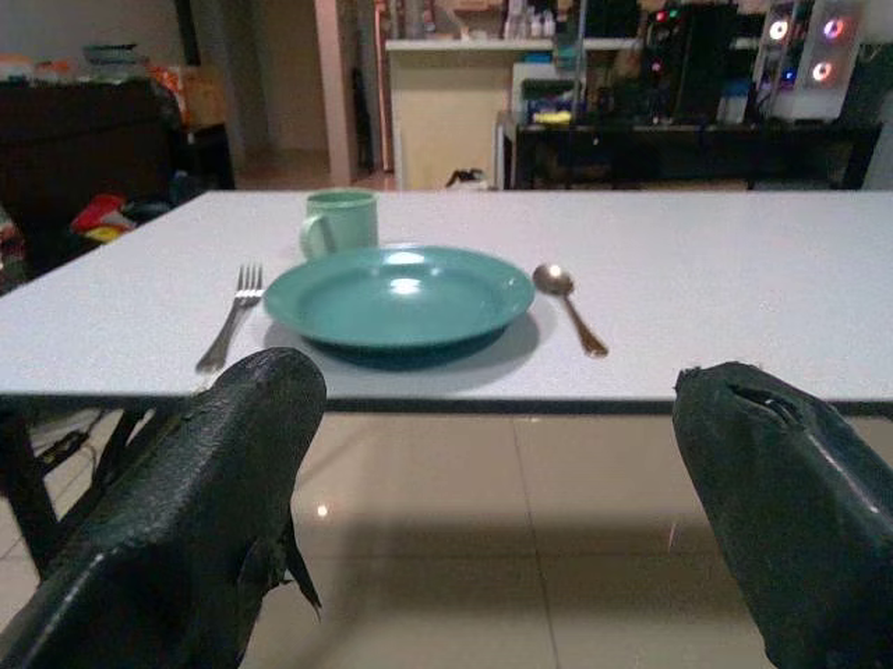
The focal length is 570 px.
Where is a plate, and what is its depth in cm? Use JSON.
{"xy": [398, 296], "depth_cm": 51.6}
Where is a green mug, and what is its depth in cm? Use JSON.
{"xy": [342, 219], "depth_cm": 56.4}
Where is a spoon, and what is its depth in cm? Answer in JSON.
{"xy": [553, 279], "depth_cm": 54.1}
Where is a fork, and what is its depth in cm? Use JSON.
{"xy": [249, 289], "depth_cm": 57.2}
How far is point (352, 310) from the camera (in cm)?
49.3
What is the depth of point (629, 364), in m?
0.43
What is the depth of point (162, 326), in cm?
49.4
